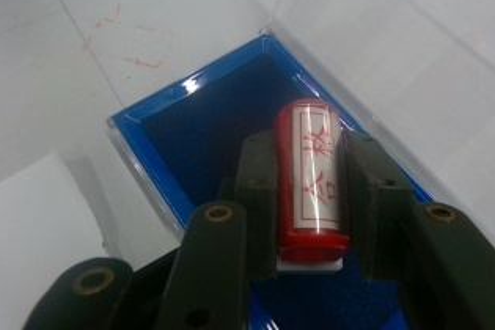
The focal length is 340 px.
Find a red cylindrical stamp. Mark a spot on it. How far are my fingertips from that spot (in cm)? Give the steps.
Where the fingertips would meet: at (304, 167), depth ≈ 11.2 cm
Red cylindrical stamp: at (313, 239), depth ≈ 8.3 cm
Ahead = object depth − fingertip depth = 8.3 − 11.2 = -2.9 cm
Right of the fingertips ≈ 0.0 cm
Down from the fingertips ≈ 1.5 cm
Distance = √(ahead² + right² + down²) = √((-2.9)² + 0.0² + 1.5²) = 3.3 cm
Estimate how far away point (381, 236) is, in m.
0.075
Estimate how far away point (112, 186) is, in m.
0.144
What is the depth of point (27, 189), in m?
0.134
